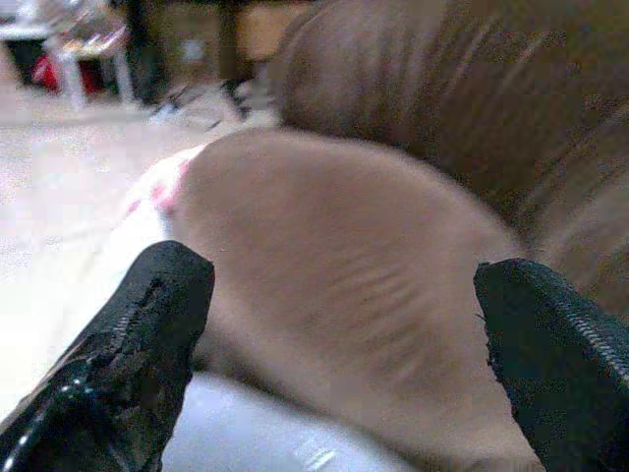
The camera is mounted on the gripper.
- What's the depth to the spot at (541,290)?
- 3 inches, roughly.
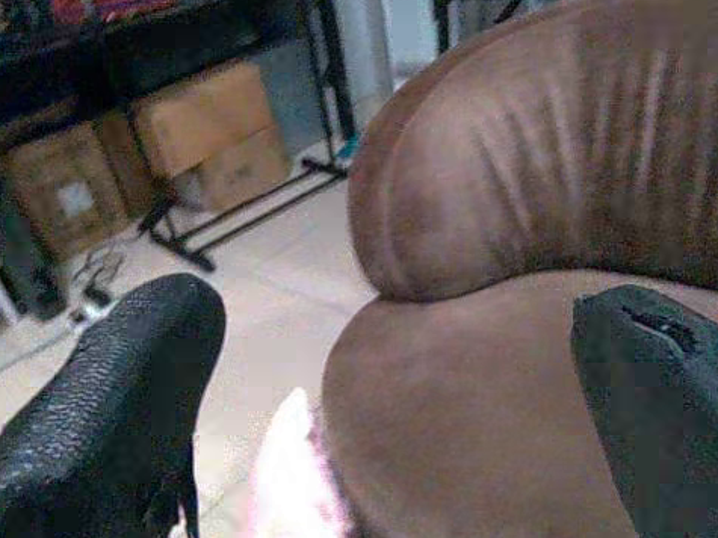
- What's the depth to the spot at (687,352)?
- 3 inches, roughly.
